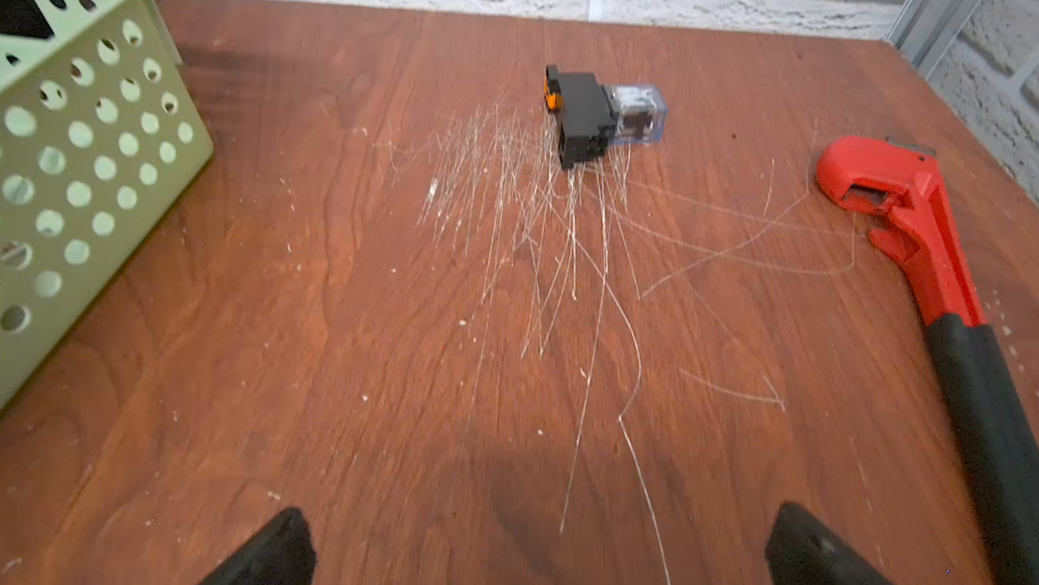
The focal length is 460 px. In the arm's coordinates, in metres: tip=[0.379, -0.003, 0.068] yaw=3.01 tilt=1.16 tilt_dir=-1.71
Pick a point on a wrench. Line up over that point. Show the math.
Wrench: at (965, 364)
Going straight down, the gripper lands at: (543, 583)
Offset right in the picture: about 0.165 m
Offset up in the picture: about 0.070 m
Picture right, in the arm's axes = (cos(yaw), sin(yaw)) = (cos(3.01), sin(3.01)) = (-0.991, 0.131)
Picture up, in the arm's axes = (-sin(yaw), cos(yaw)) = (-0.131, -0.991)
Move = offset right * picture right + offset up * picture up = 0.165 * (-0.991, 0.131) + 0.070 * (-0.131, -0.991) = (-0.173, -0.048) m
Target = tip + move = (0.379, -0.003) + (-0.173, -0.048) = (0.206, -0.051) m
Length of the move = sqrt((-0.173)^2 + (-0.048)^2) = 0.180 m
Already lined up (within 0.02 m)? 0.180 >= 0.02, so no
